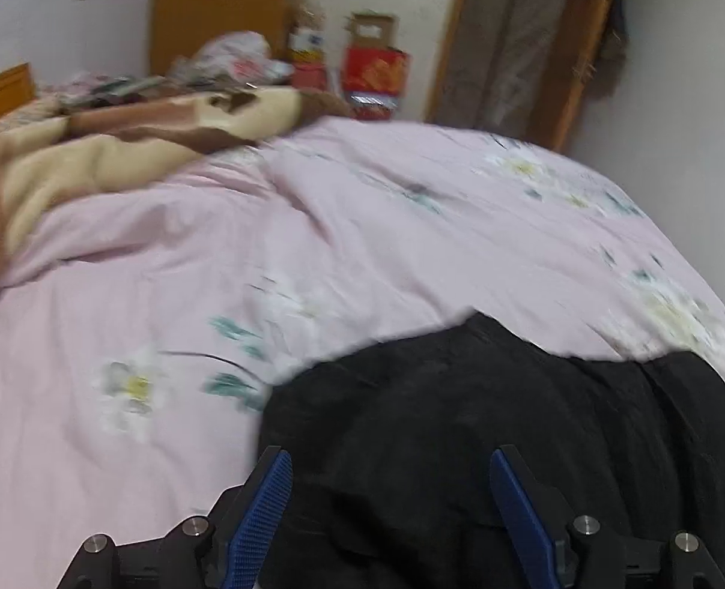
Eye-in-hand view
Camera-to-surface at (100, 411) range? 0.249 meters
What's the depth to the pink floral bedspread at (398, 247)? 0.447 meters
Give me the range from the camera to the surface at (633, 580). 0.044 meters
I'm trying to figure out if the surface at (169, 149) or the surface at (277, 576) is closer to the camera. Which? the surface at (277, 576)
